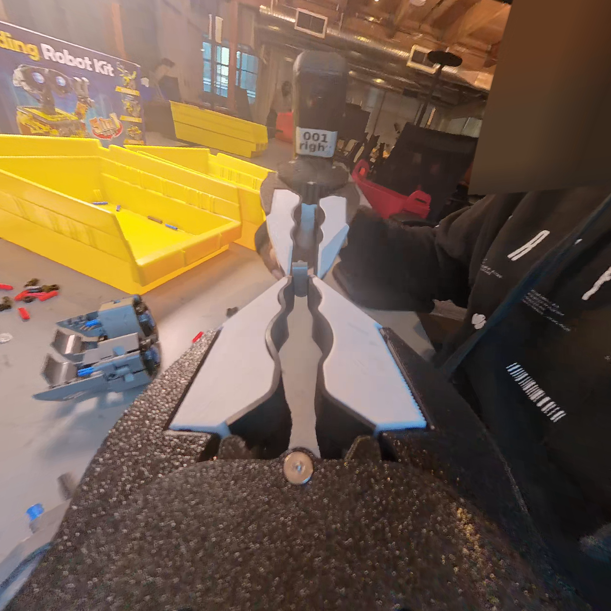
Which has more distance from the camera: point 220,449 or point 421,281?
point 421,281
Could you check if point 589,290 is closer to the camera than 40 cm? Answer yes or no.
yes
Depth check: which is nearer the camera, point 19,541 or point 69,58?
point 19,541
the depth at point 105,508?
~4.9 cm
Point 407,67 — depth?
~453.1 cm
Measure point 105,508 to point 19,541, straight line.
~15.9 cm
